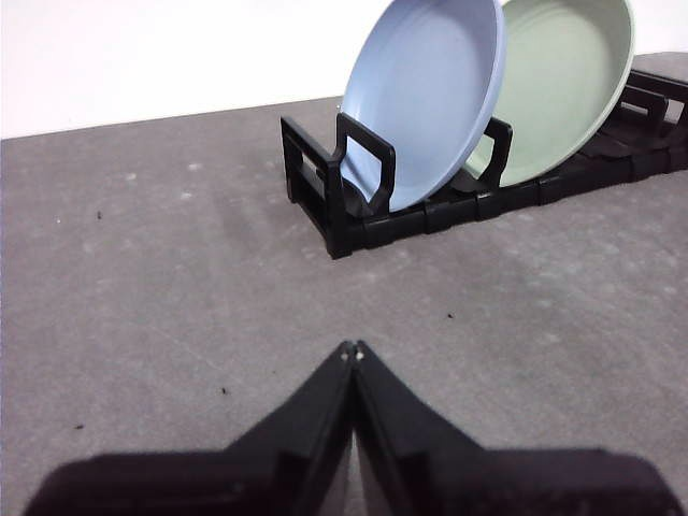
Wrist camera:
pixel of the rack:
(x=324, y=205)
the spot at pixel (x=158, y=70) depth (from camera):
25.4 in
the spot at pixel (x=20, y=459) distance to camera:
9.2 in
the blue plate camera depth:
15.7 in
